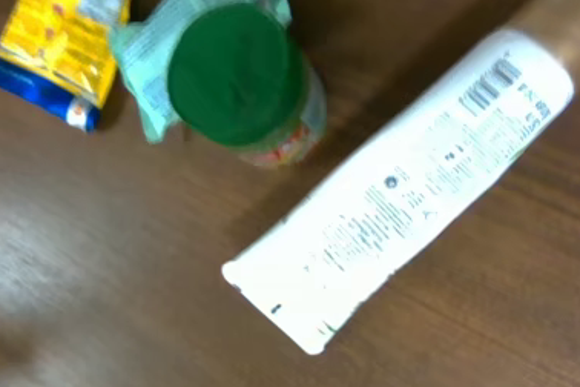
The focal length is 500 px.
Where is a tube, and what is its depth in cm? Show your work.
Location: (421, 186)
Opposite edges: (392, 120), (471, 202)
Apparent span = √((471 - 392)² + (202 - 120)²) = 114 px
Real span ≈ 5.6 cm
Distance = focal length × real span / apparent span = 500 × 5.6 / 114 = 24.6 cm
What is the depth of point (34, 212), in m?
0.404
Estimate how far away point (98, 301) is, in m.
0.371
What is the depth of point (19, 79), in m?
0.405
